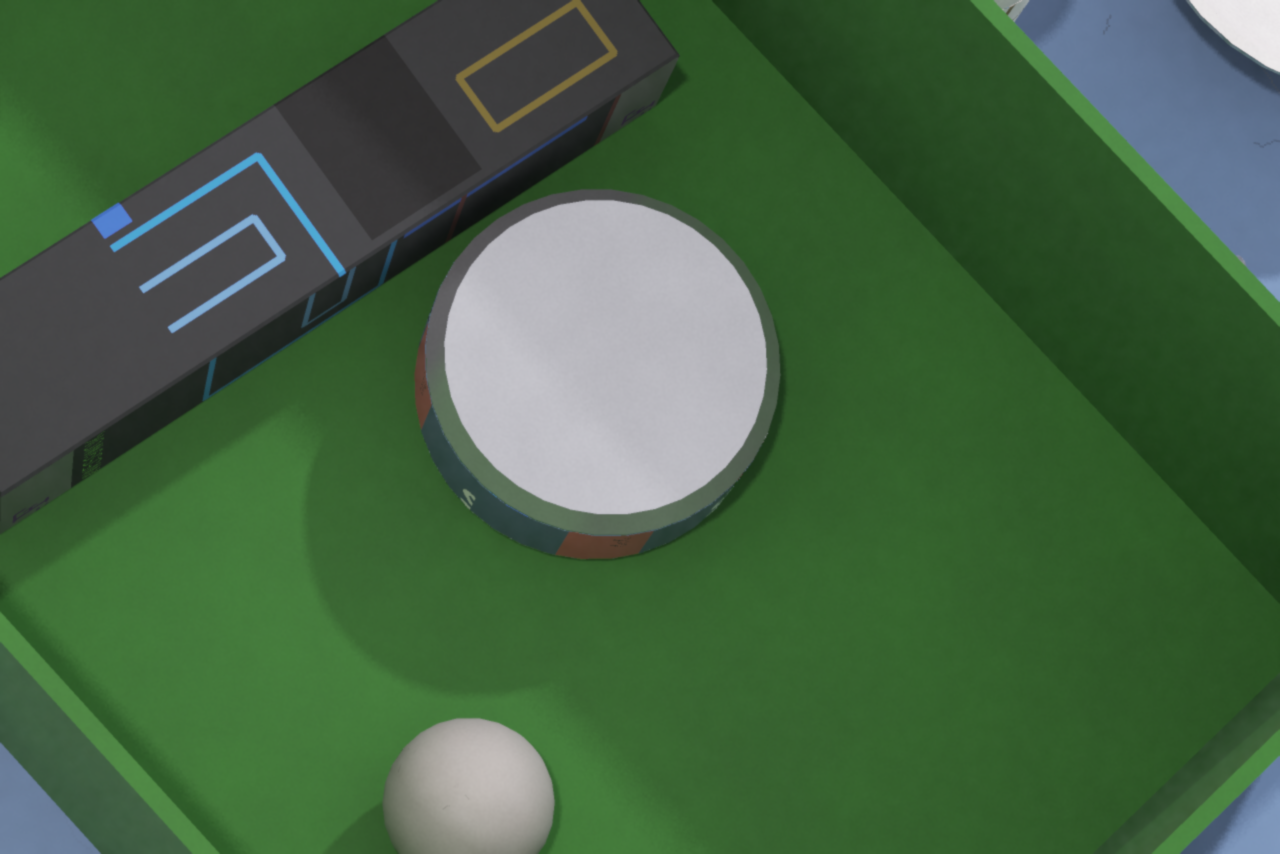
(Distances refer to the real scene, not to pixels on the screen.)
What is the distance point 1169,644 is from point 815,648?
0.291 feet

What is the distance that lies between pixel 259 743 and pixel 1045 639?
19.4 cm

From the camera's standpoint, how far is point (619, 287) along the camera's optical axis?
38.19 inches

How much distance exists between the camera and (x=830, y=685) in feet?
3.25

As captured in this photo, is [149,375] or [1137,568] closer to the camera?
[149,375]

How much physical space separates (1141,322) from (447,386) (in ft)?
0.54

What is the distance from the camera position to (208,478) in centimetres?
97.9

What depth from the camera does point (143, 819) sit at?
0.86m

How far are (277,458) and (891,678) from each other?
0.16 metres

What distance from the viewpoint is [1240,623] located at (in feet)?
3.31

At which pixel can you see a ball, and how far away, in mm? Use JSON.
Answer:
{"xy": [468, 792], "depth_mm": 930}

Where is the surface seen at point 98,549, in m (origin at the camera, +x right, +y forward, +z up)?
(-0.129, 0.971, -0.029)

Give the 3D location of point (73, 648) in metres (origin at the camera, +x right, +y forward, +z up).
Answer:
(-0.134, 0.964, -0.052)

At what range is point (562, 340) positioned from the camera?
0.96 metres

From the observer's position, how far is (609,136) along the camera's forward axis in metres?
1.02

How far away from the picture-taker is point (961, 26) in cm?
92.6
